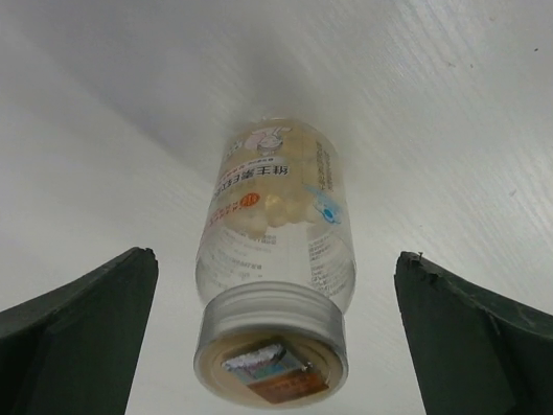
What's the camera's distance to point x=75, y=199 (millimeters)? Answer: 188 millimeters
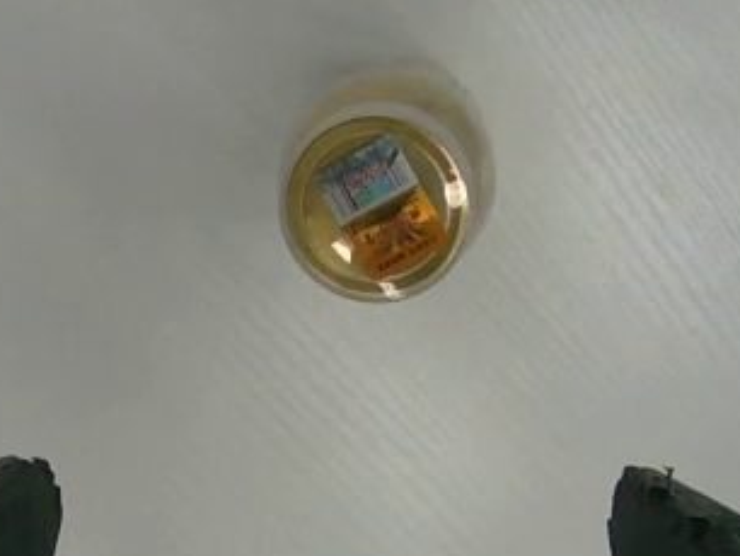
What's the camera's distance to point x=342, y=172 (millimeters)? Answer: 190 millimeters
